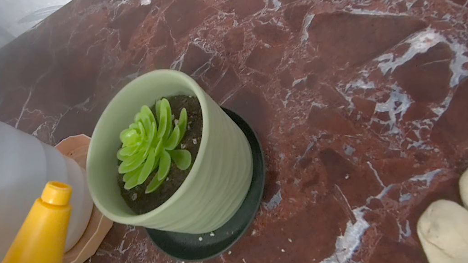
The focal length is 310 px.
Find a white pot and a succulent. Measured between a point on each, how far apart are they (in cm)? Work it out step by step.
White pot: at (26, 163), depth ≈ 25.6 cm
Succulent: at (151, 140), depth ≈ 21.4 cm
Difference in the image plane ≈ 11.6 cm
Depth difference = 25.6 - 21.4 = 4.2 cm
Straight-line distance = sqrt(difference in the image plane^2 + depth difference^2) = sqrt(11.6^2 + 4.2^2) = 12.3 cm
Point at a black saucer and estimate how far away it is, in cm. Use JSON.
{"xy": [190, 247], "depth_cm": 26.0}
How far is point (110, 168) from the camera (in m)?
0.232
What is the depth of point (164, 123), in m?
0.218
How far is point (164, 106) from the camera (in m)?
0.223
